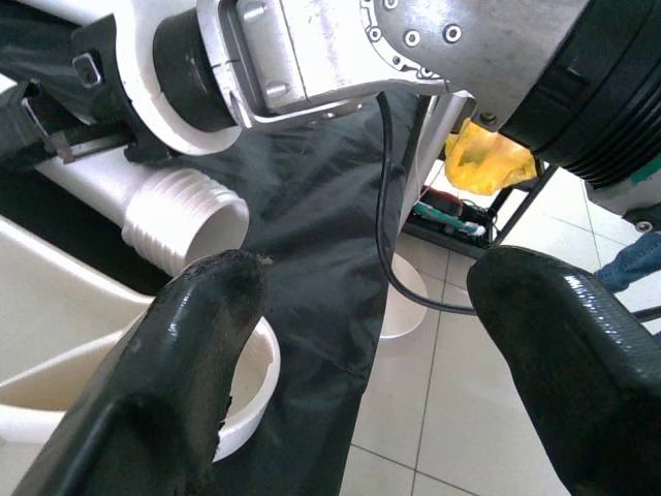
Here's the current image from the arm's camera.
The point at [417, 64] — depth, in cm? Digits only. 12.7
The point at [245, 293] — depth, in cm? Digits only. 8.7
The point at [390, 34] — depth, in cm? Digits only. 12.4
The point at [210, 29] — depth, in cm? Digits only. 13.2
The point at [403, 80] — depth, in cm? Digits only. 13.0
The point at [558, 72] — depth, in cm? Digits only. 11.3
